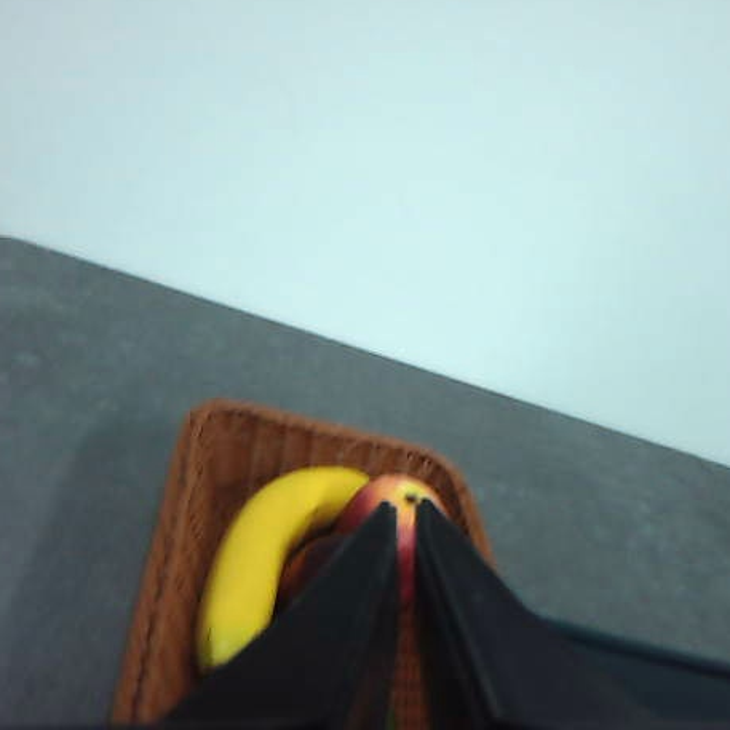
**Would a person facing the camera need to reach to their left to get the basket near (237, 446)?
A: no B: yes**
A

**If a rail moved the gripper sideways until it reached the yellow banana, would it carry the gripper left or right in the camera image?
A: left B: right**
A

